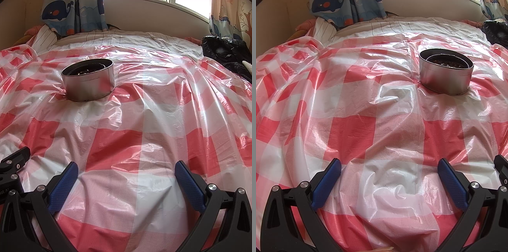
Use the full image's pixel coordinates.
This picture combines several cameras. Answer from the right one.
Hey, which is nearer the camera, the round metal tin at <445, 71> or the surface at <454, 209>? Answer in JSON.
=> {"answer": "surface at <454, 209>"}
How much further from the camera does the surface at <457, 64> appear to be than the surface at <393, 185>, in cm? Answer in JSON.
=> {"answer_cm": 7.2}
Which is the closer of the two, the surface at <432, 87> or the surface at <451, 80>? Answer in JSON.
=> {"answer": "surface at <451, 80>"}
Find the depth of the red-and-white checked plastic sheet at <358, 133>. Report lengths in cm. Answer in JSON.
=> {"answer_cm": 12.6}
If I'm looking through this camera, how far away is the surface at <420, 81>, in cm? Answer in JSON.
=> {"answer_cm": 18.5}
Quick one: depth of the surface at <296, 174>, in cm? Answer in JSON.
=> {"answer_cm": 8.8}
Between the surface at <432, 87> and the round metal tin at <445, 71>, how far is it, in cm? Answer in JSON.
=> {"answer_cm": 3.7}
